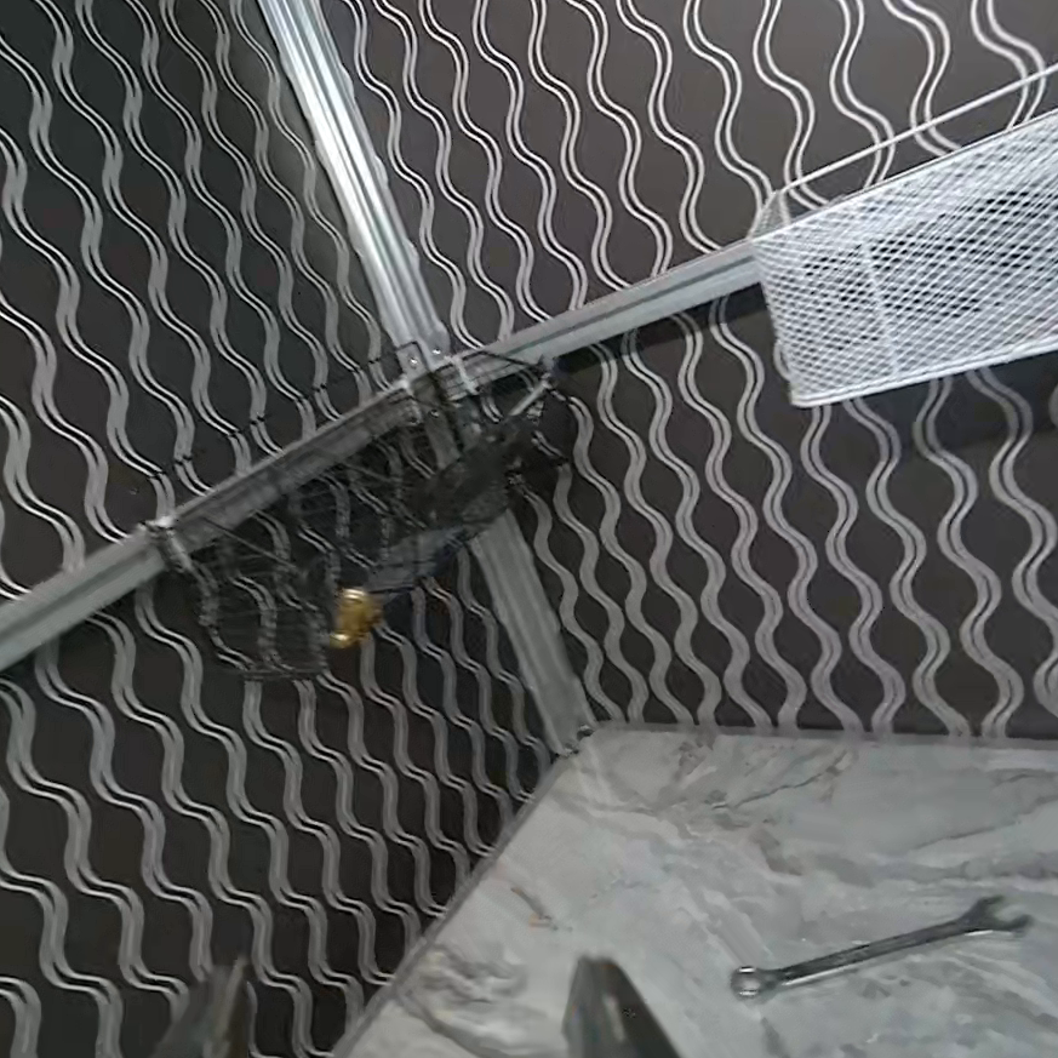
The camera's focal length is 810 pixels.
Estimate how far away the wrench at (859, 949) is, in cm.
48.3
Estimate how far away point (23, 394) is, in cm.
56.9
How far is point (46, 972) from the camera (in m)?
0.545
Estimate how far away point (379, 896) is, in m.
0.747
